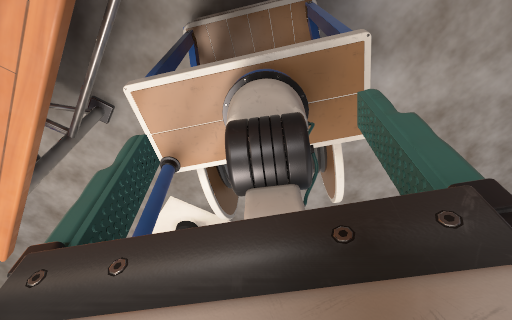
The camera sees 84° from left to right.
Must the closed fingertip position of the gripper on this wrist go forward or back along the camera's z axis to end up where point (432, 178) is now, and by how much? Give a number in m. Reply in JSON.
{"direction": "back", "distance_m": 0.068}

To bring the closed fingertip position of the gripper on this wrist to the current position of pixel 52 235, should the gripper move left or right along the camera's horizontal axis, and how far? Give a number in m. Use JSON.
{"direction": "left", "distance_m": 0.068}

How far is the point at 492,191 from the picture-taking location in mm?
73

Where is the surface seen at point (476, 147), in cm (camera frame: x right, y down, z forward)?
(131.7, -7.5, 169.5)

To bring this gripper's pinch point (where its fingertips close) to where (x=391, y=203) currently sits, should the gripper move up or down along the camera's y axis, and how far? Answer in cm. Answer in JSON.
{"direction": "down", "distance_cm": 2.6}

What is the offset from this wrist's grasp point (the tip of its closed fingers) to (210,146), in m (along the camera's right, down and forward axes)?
(-0.108, -0.017, 0.537)

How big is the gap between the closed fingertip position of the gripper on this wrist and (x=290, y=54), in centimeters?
46.3

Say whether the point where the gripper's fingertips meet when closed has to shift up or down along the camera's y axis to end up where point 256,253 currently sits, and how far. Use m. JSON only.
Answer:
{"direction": "down", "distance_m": 0.036}

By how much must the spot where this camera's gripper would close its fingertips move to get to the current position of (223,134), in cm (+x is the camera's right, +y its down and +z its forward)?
(-7.4, -4.4, 51.8)

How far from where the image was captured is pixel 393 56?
138.3cm

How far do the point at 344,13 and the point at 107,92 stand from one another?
1.23 m

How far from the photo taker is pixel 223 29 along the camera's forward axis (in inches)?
45.88

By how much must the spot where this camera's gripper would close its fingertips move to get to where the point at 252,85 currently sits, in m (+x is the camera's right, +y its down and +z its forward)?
(-0.004, -0.125, 0.385)

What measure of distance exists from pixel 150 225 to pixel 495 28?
1688 mm

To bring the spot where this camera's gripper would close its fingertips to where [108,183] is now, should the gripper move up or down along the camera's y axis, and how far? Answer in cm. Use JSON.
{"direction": "down", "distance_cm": 2.6}

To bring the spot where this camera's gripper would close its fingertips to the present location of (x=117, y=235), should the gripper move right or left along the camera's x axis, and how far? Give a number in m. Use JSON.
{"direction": "left", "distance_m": 0.053}

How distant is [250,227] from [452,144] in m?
2.00

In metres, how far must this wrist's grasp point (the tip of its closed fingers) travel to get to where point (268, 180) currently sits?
0.28

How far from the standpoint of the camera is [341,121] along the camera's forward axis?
65.3cm

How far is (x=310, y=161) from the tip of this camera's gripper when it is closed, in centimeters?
27.5
